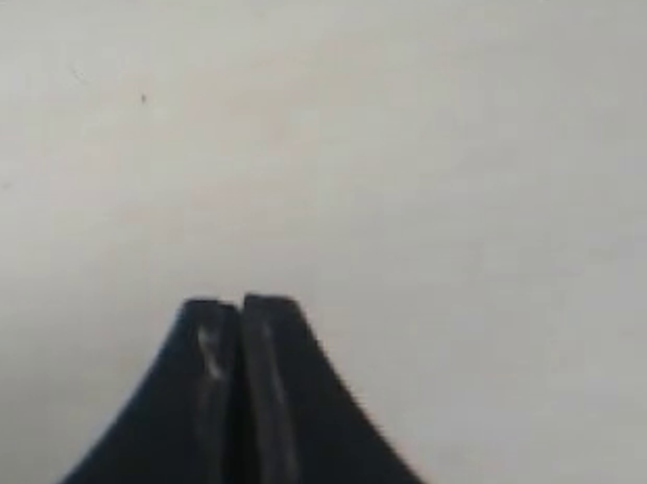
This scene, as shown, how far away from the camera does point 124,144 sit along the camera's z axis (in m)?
0.469

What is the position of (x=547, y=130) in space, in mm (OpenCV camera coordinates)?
(90, -45, 417)

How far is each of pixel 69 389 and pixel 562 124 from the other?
0.216m

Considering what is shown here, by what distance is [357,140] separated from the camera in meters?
0.437

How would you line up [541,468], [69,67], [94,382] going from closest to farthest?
[541,468] < [94,382] < [69,67]

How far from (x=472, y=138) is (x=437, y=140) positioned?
0.014 meters

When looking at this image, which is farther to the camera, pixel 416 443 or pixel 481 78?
pixel 481 78

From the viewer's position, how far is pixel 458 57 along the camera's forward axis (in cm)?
46.9

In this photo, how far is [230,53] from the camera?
1.679 feet

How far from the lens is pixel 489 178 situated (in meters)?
0.403

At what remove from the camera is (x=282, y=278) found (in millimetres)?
383

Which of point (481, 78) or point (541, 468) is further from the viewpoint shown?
point (481, 78)

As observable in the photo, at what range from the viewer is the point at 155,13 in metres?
0.559

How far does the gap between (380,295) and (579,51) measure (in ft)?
0.533

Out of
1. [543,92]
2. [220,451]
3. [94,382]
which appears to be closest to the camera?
[220,451]

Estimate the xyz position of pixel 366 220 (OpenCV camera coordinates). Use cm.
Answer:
(1.6, -0.8, 39.8)

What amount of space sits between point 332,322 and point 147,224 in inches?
4.01

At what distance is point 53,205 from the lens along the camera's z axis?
0.444 m

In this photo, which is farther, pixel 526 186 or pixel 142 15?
pixel 142 15

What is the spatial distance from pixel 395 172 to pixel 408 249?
4.5 cm

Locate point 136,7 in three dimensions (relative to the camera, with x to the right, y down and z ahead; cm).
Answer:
(-10.6, -13.3, 56.9)

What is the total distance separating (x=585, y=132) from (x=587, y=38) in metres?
0.070

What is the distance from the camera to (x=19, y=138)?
0.488 meters
